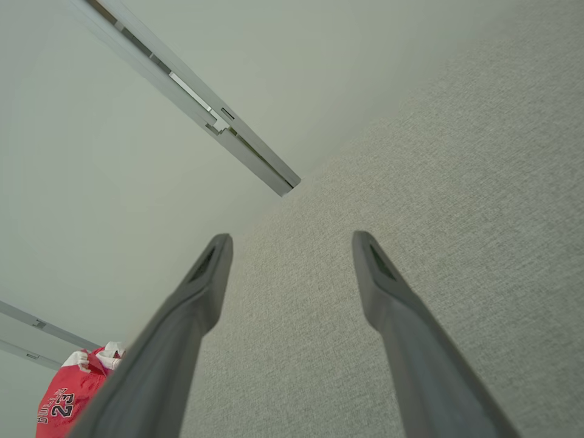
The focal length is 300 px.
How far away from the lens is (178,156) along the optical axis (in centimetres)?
73.3

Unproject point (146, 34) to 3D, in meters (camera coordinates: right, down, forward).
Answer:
(-0.295, -0.374, 0.586)

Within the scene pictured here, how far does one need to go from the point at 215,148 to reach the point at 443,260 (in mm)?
627

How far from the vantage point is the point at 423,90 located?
38.5cm

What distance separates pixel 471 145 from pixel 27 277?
4.020 ft

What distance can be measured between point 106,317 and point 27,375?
29.8 centimetres

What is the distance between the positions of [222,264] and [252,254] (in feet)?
1.058

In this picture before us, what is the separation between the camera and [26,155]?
2.292 feet

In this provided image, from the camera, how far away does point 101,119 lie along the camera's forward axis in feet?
2.190

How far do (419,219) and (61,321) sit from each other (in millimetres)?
1284

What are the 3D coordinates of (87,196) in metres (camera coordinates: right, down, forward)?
(-0.546, -0.059, 0.774)

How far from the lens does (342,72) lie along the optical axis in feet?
2.144

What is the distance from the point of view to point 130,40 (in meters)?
0.599

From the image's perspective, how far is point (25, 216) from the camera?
79.4 cm

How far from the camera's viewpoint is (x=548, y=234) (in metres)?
0.176

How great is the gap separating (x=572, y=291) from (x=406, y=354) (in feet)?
0.474

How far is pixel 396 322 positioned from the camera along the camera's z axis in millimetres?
75

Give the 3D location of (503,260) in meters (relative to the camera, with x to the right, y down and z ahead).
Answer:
(0.128, 0.025, 0.184)

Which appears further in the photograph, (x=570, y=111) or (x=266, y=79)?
(x=266, y=79)

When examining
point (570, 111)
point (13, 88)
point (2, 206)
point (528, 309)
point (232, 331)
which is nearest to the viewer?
point (528, 309)

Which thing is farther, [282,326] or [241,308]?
[241,308]

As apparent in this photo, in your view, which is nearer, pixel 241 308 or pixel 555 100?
pixel 555 100

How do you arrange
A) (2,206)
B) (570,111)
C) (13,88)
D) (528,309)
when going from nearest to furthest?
(528,309) → (570,111) → (13,88) → (2,206)
